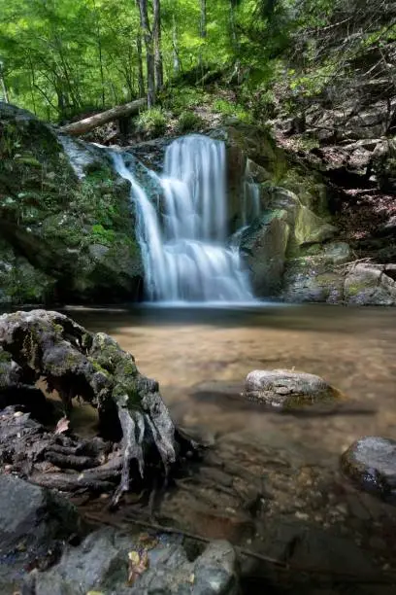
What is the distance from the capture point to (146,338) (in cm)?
571

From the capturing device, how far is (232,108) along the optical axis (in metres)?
15.4

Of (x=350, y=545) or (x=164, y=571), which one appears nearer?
(x=164, y=571)

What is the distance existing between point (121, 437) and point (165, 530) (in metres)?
0.81

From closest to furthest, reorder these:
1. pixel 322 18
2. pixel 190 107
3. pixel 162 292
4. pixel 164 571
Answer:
pixel 164 571, pixel 322 18, pixel 162 292, pixel 190 107

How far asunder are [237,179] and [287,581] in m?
11.7

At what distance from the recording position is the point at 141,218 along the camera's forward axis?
1054cm

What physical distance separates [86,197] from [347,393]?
806cm

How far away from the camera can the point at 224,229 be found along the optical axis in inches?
473

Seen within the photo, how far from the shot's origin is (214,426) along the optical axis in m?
2.73

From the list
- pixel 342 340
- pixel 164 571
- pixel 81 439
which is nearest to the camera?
pixel 164 571

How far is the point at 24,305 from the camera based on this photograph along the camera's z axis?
8.52 metres

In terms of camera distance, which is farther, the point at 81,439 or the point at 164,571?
the point at 81,439

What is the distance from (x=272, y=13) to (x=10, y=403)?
8123 mm

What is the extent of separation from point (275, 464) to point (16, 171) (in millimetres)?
9050

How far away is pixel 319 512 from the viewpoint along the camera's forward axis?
1781 millimetres

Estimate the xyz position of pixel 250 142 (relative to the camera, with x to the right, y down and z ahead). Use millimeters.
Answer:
(1733, -5070, 12875)

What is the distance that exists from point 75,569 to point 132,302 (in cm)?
888

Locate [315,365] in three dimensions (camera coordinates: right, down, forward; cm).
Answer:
(132, 76, 441)

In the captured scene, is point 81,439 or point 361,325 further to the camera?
point 361,325

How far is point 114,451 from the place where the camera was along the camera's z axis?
2068mm

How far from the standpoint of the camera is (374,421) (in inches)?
113

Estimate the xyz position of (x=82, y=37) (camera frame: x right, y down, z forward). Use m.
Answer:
(-4.58, -10.24, 15.51)
